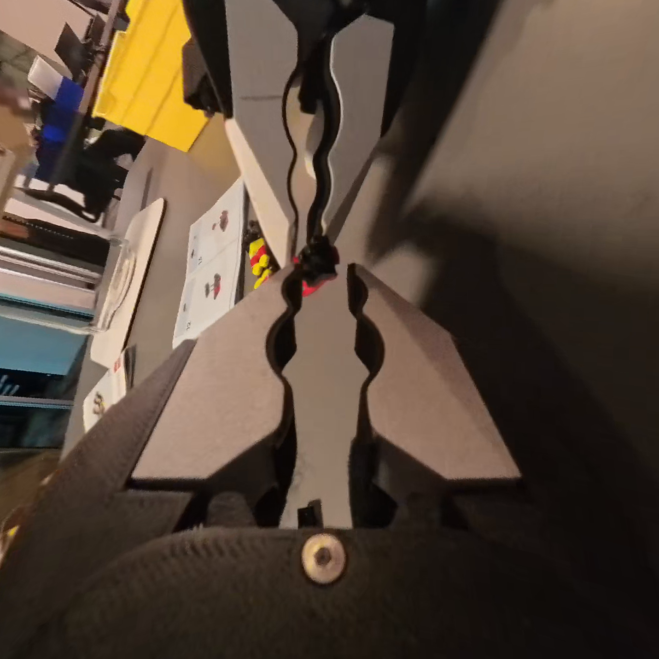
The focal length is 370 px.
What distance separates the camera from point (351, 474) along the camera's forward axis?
162mm

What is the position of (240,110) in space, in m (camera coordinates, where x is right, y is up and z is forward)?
(-0.033, 0.080, 0.130)

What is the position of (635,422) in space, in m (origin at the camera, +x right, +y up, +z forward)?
(0.080, -0.024, 0.099)

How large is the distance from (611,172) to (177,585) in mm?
150

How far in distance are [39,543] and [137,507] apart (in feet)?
0.04

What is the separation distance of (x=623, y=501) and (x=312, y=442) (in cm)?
12.0

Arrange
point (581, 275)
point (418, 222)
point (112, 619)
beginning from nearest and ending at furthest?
point (112, 619), point (581, 275), point (418, 222)

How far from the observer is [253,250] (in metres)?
0.25

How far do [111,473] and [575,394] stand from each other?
11.8cm

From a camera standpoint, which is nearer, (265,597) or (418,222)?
(265,597)

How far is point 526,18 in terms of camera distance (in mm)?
147

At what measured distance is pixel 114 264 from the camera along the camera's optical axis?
60.4 cm

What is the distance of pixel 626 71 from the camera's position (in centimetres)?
11.6

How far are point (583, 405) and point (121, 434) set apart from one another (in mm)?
118

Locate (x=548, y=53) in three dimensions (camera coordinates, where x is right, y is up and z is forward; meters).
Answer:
(0.085, 0.107, 0.137)

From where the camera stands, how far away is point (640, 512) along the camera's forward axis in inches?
3.75

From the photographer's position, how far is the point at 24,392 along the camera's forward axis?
447.9 centimetres

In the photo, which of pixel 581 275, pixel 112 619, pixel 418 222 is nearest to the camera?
pixel 112 619

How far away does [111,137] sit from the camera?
7.821 feet

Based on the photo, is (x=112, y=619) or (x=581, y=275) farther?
(x=581, y=275)

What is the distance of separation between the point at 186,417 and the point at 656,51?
172 mm

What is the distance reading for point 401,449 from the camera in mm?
70
